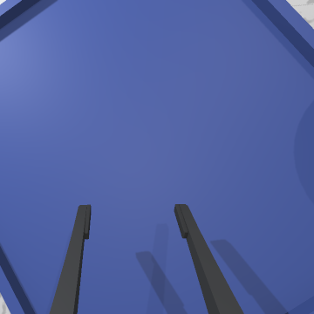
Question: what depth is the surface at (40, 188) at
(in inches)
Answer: Estimated at 5.5in.

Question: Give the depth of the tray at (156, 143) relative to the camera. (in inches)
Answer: Maybe 5.8in.

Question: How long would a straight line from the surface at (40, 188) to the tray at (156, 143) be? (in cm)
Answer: Around 7.9cm, point to point.

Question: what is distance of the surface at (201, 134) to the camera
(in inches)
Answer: The surface at (201, 134) sits about 5.9in away.

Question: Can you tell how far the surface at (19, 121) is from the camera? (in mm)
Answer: Depth: 144mm.

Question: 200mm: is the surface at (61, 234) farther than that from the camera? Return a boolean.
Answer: false

